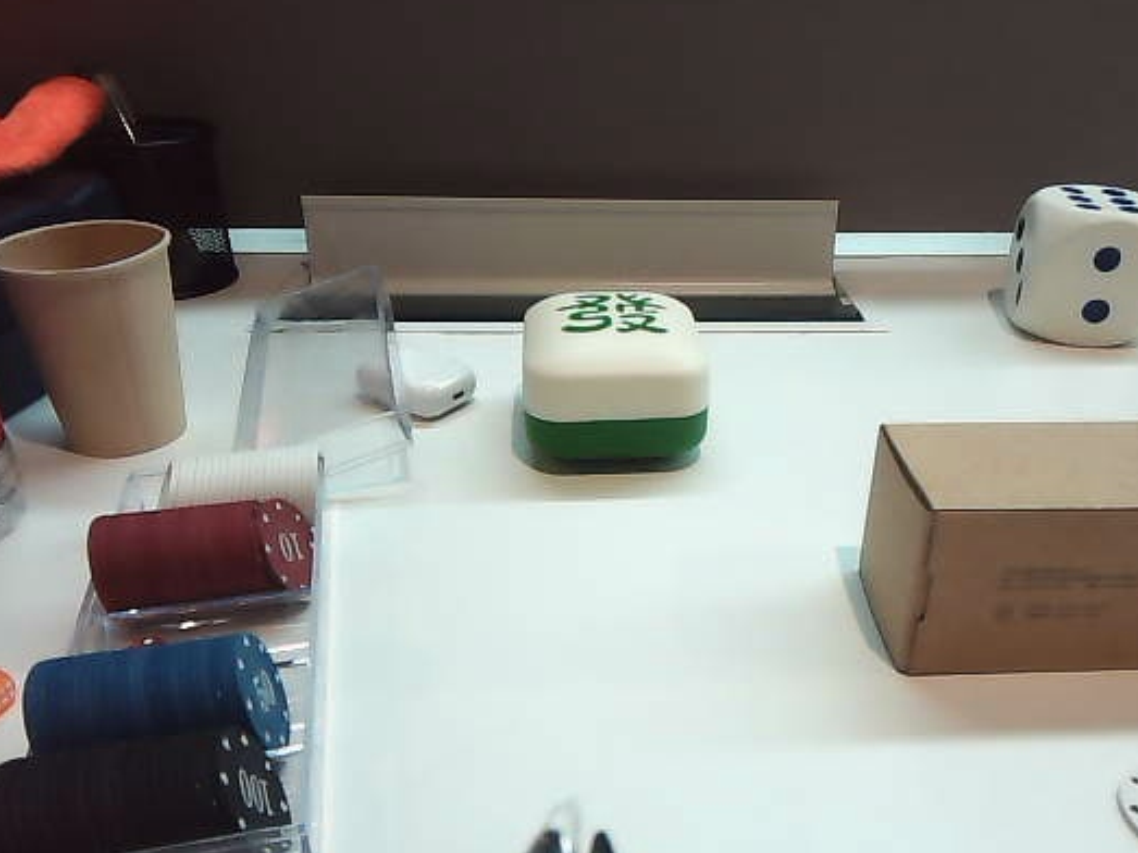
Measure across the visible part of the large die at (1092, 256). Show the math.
Physical span: about 10.1 cm
Edge pixels: (1080, 345), (1103, 186)
Span in the image = sqrt((1103 - 1080)^2 + (345 - 186)^2) = 161 px
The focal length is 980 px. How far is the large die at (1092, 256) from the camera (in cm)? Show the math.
Distance = focal length * physical span / span in the image = 980 * 10.1 / 161 = 61.5 cm
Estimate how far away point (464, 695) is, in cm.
33.3
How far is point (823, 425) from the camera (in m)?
0.513
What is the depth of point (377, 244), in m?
0.679
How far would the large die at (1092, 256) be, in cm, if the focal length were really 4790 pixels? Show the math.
Distance = focal length * physical span / span in the image = 4790 * 10.1 / 161 = 300.5 cm
